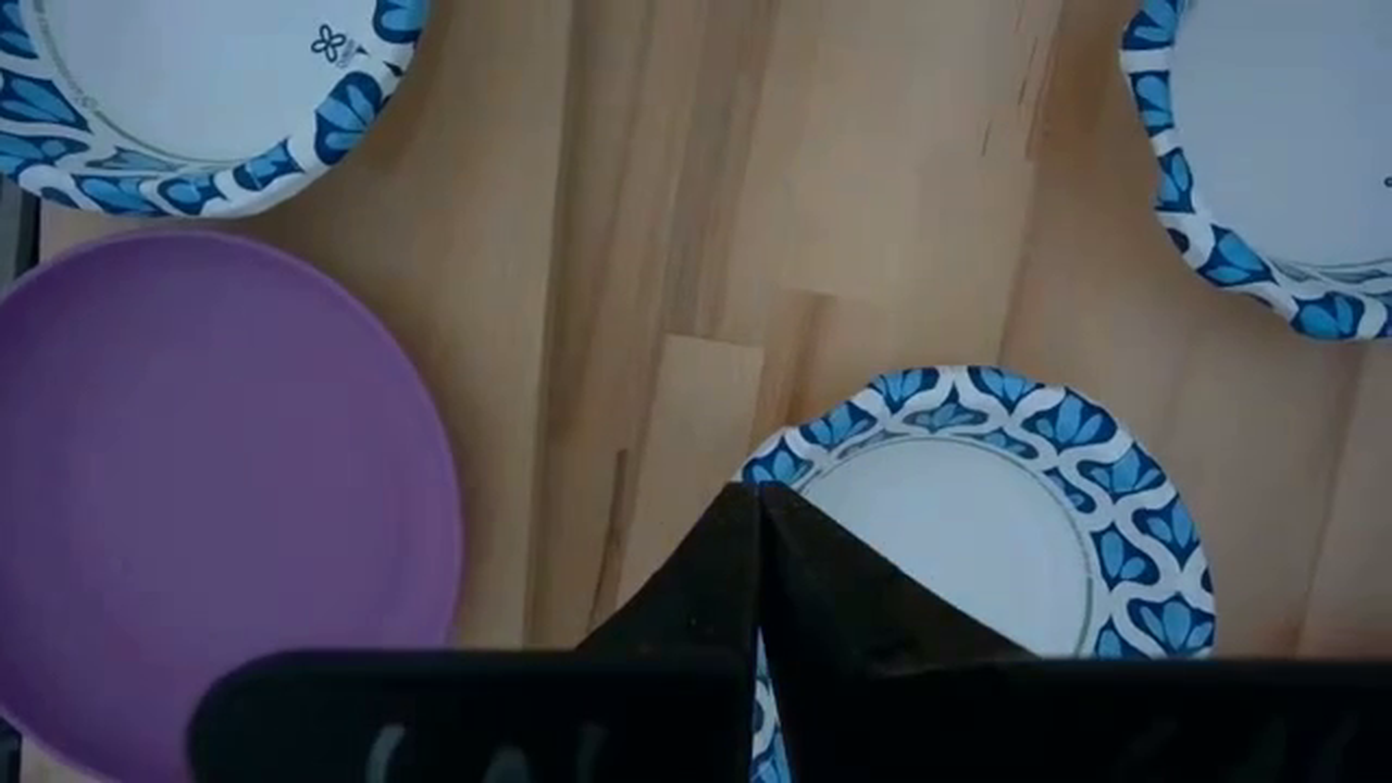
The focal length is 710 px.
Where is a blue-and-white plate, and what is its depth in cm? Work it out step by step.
Pixel: (968, 464)
Edge pixels: (850, 400), (1215, 617)
Span in pixels = sqrt((1215 - 850)**2 + (617 - 400)**2) = 425 px
Real span ~ 14.9 cm
Depth = focal length * real span / span in pixels = 710 * 14.9 / 425 = 24.9 cm
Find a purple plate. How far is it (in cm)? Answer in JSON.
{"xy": [233, 525], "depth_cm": 25.1}
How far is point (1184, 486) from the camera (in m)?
0.281
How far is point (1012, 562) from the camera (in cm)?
28.3
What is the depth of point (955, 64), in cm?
27.9
